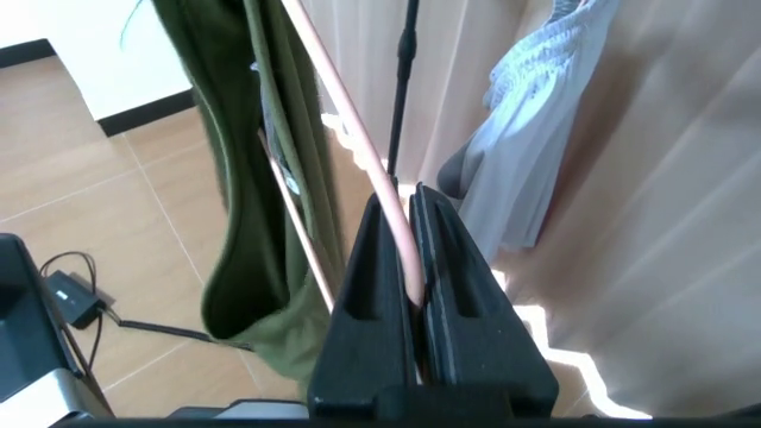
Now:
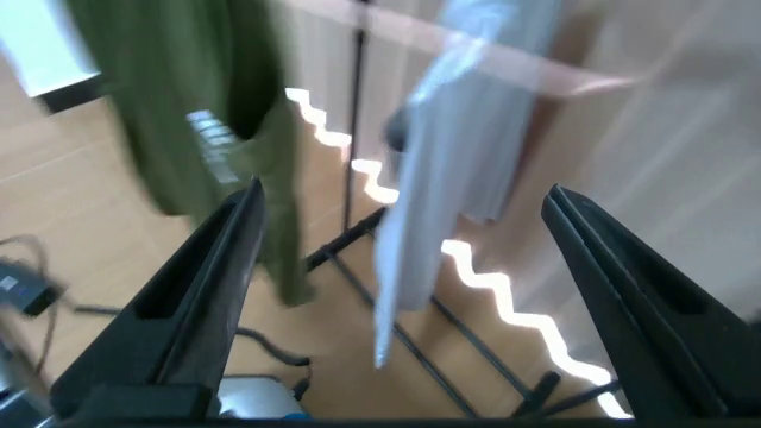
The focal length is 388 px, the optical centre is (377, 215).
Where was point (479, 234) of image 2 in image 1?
[514, 263]
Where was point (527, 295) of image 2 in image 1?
[564, 331]
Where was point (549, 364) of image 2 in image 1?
[590, 406]
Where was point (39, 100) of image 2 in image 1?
[98, 124]
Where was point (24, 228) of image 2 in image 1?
[78, 244]
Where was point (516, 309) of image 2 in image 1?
[551, 344]
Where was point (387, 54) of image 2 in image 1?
[426, 87]
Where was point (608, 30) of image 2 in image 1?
[655, 71]
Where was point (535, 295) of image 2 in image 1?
[573, 331]
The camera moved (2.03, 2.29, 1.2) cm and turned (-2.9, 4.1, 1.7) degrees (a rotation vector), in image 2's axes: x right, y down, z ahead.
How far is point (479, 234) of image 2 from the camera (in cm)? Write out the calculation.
In image 1: (514, 263)
Lens distortion: small
Without the rotation = (514, 263) rotated by (2.9, -4.1, -1.7) degrees = (484, 239)
Parallax in x = 484 - 479 = 5 px, too small to triangulate
Depth: about 115.8 cm
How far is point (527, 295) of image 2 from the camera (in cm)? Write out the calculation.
In image 1: (564, 331)
Lens distortion: small
Without the rotation = (564, 331) rotated by (2.9, -4.1, -1.7) degrees = (532, 302)
Parallax in y = 302 - 295 = 7 px, too small to triangulate
Depth: about 118.3 cm
